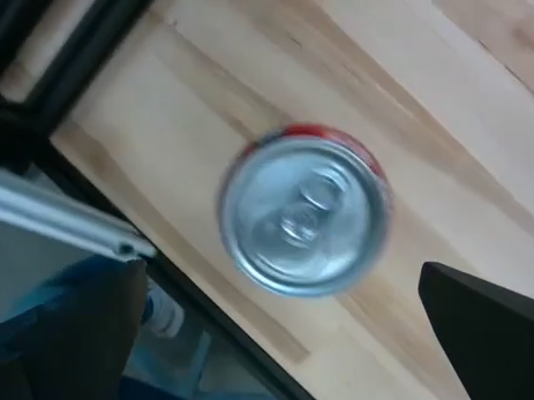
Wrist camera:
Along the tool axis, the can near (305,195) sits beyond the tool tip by 29 millimeters.
